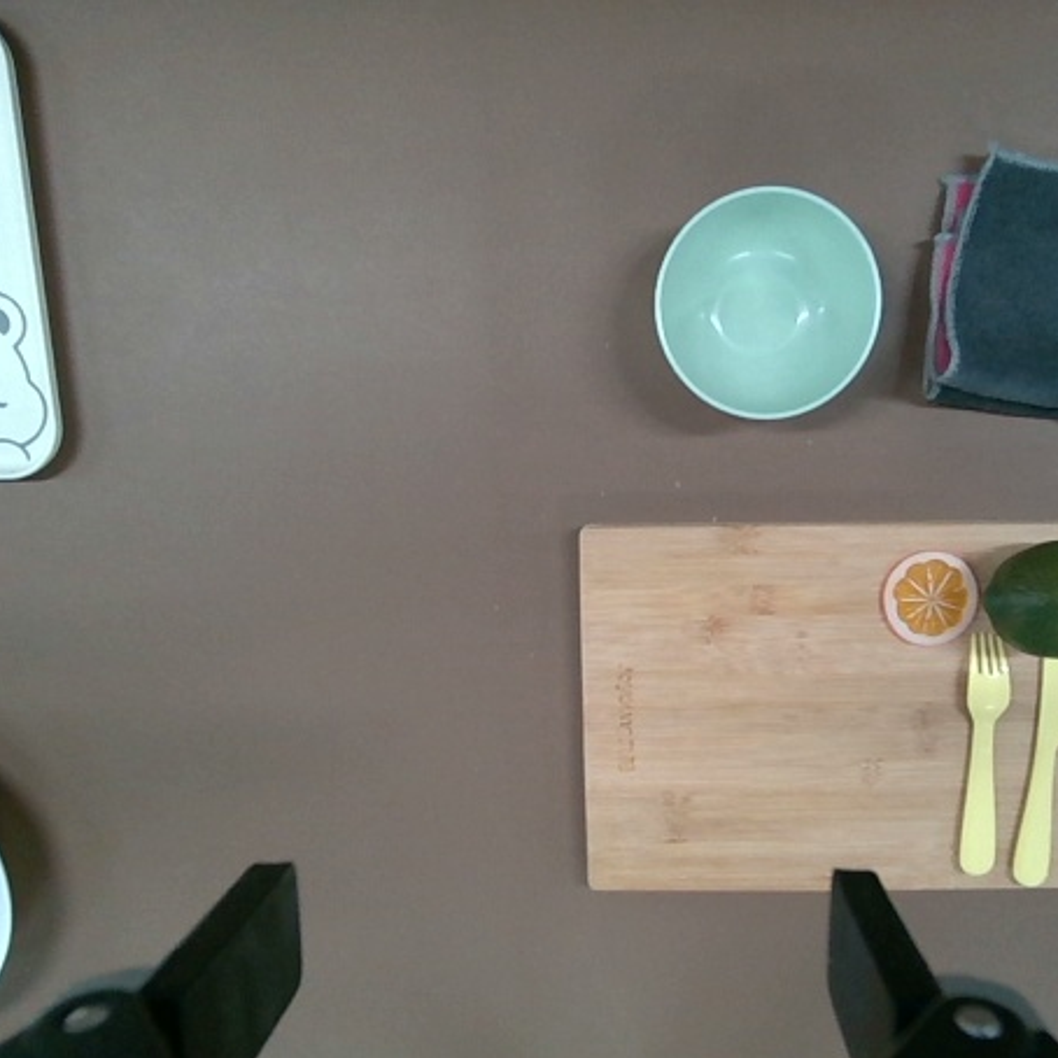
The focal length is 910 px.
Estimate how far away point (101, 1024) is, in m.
0.104
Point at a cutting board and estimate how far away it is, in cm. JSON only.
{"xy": [774, 744], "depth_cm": 56.9}
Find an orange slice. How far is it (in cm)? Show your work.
Position in the image: (930, 595)
Edges: (884, 598), (977, 598)
Apparent size = 977 - 884 = 93 px
True size ~ 5.6 cm
Distance from the camera = focal length * true size / apparent size = 910 * 5.6 / 93 = 54.8 cm
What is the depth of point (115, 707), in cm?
58.9
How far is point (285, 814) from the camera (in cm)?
59.8
